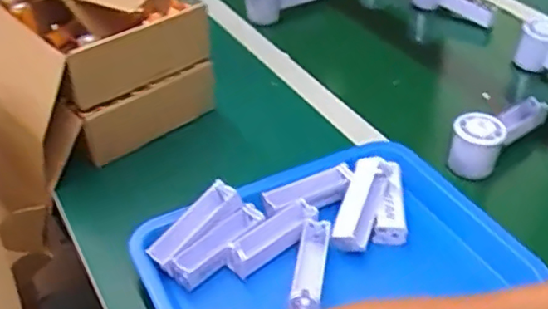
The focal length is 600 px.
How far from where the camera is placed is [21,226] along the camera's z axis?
68.9 cm

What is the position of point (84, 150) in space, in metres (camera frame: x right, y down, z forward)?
(-0.224, -0.004, 0.705)

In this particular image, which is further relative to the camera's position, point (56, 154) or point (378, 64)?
point (378, 64)

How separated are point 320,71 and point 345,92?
0.09m

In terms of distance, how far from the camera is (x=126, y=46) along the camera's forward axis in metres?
0.68

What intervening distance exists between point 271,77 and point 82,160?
30.1 centimetres

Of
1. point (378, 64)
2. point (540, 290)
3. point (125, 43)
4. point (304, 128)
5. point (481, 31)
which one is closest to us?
point (540, 290)

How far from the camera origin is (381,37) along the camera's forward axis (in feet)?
3.77

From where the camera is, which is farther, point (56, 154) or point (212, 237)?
point (56, 154)

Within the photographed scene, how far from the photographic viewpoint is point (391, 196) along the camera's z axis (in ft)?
2.07

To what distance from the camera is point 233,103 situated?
80.9cm

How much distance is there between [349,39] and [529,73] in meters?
0.34

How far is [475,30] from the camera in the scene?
42.25 inches

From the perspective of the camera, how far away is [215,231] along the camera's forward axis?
584 mm

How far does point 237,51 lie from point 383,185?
301mm

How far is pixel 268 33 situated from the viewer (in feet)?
3.54

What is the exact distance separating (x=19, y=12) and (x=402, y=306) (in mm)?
591

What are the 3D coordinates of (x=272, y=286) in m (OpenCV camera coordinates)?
(-0.001, 0.136, 0.610)

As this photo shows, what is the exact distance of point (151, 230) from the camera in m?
0.59

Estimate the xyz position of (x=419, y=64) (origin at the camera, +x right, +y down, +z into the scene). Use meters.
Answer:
(0.292, -0.180, 1.203)

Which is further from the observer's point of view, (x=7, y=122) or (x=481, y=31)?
(x=481, y=31)

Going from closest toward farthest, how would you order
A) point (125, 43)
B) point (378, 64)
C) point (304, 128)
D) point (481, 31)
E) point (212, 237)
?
point (212, 237), point (125, 43), point (304, 128), point (481, 31), point (378, 64)

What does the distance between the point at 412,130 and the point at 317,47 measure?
286 millimetres
